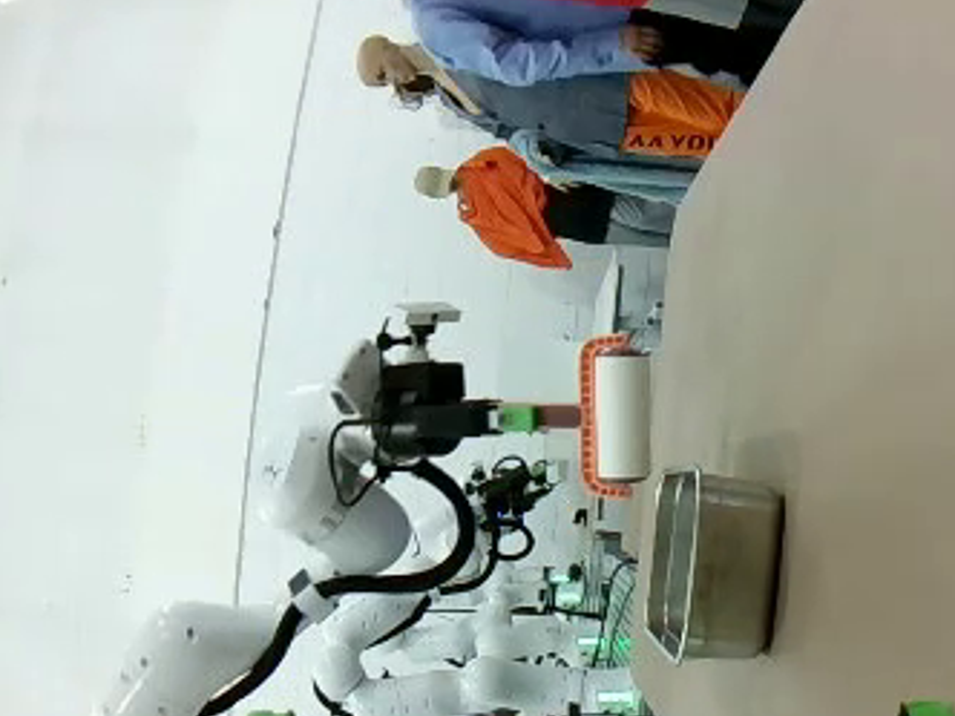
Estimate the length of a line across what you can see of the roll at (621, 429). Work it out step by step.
Real size ≈ 9.9 cm
Edges: (621, 355), (621, 478)
Apparent size = 478 − 355 = 123 px
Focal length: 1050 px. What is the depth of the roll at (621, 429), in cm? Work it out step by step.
Depth = focal length × real size / apparent size = 1050 × 9.9 / 123 = 84.5 cm
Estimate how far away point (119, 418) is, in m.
4.390
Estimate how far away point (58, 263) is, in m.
4.230
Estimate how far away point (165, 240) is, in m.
4.455
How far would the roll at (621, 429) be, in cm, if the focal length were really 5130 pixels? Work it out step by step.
Depth = focal length × real size / apparent size = 5130 × 9.9 / 123 = 412.9 cm
